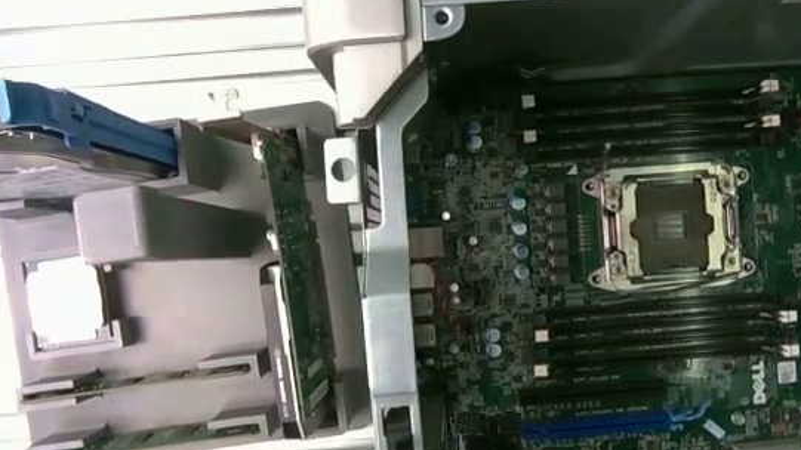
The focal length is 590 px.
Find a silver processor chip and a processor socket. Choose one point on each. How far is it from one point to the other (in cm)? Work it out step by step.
Silver processor chip: at (67, 304), depth ≈ 34.8 cm
Processor socket: at (668, 228), depth ≈ 35.4 cm
Gap across the image ≈ 36.6 cm
Depth gap = 35.4 − 34.8 = 0.6 cm
Straight-line distance = √(gap across the image² + depth gap²) = √(36.6² + 0.6²) = 36.6 cm
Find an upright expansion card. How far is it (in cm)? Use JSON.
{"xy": [302, 292], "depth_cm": 31.2}
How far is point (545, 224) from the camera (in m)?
0.354
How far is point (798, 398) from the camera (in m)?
0.359
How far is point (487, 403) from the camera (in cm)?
35.8
